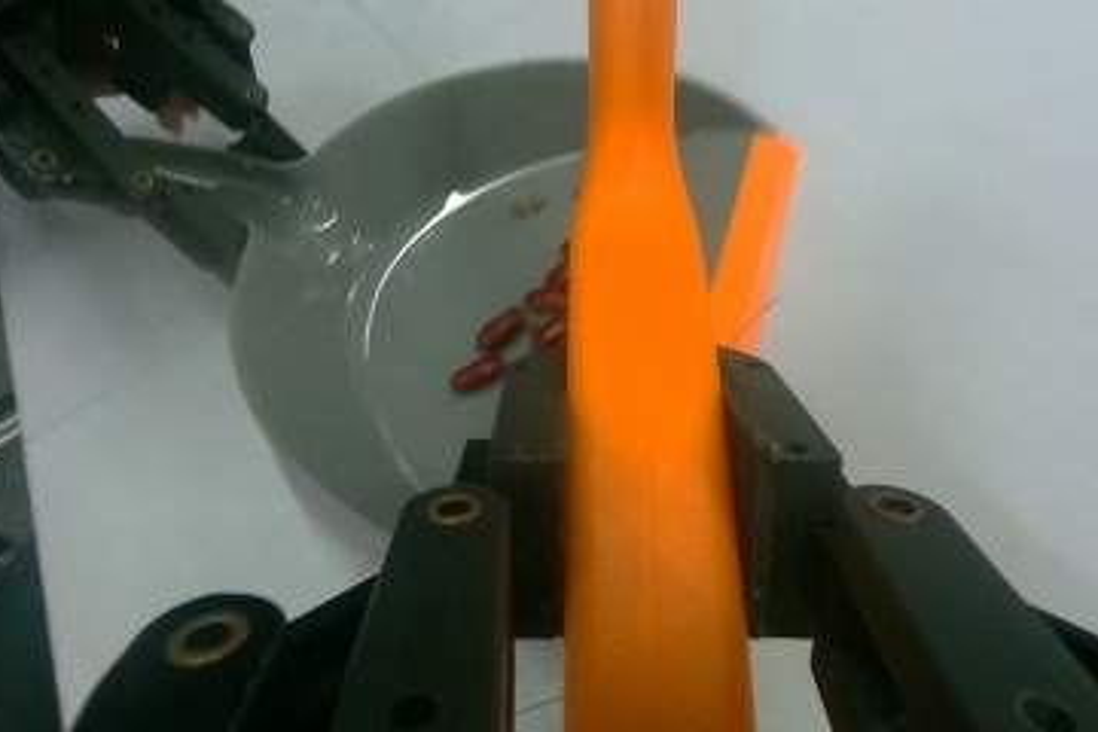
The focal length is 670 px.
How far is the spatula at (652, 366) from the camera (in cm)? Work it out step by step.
Physical span ~ 2.1 cm
Edges: (568, 366), (718, 366)
Span in the image = 718 - 568 = 150 px
Depth = focal length * physical span / span in the image = 670 * 2.1 / 150 = 9.4 cm
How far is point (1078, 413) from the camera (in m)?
0.172
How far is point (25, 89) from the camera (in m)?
0.182
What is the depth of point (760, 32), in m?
0.275
